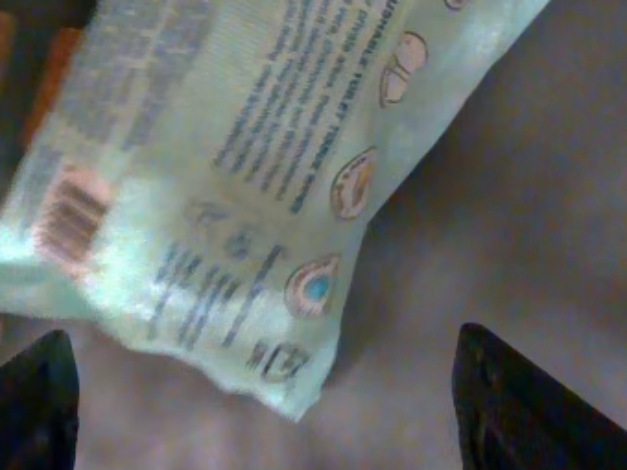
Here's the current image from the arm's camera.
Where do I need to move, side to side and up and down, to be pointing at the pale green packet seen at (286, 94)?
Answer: 0.4 cm to the right / 3.8 cm up
